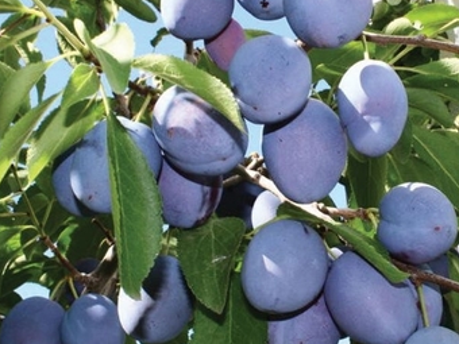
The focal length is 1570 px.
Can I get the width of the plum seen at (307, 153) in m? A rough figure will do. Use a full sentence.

Width-wise, the plum seen at (307, 153) comes in at 0.04 m.

